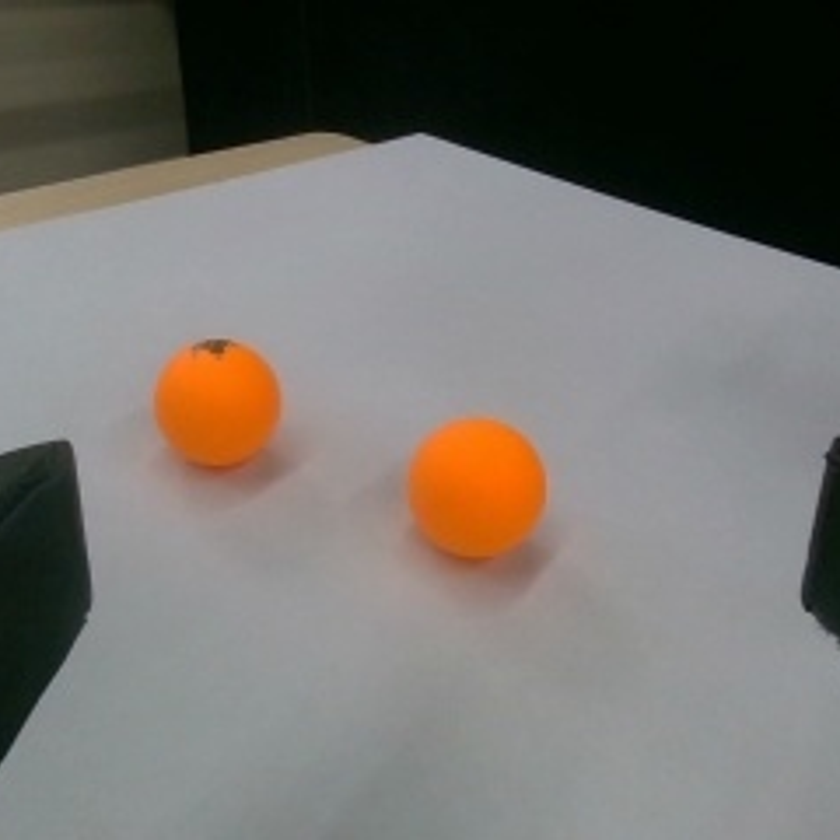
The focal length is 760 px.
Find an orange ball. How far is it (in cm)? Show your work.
Location: (215, 400)
Endpoints: (155, 402), (278, 402)
Size in pixels = 278 - 155 = 123 px
Physical size ≈ 3.7 cm
Depth = focal length * physical size / size in pixels = 760 * 3.7 / 123 = 22.9 cm
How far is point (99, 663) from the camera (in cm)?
18.7
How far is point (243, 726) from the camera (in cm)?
17.6
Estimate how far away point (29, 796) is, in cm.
15.9
